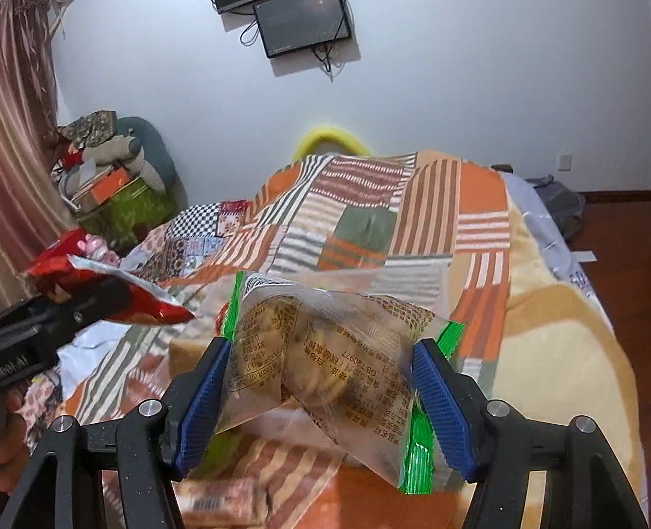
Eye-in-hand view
Judging by eye, the spot at (362, 231) is 60 cm from the camera.
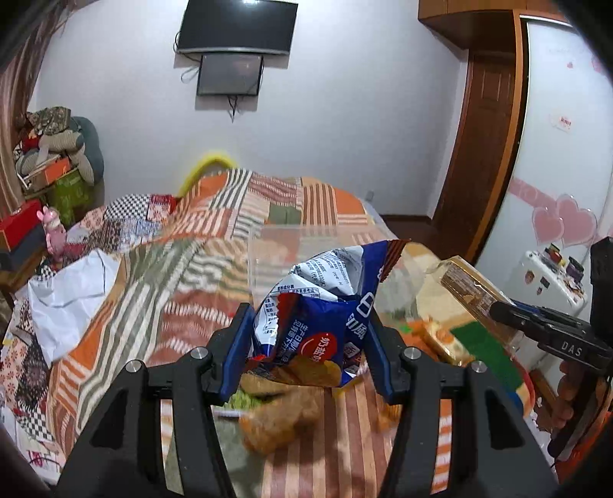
Judging by eye, the spot at (230, 411) is 17 cm from the camera.
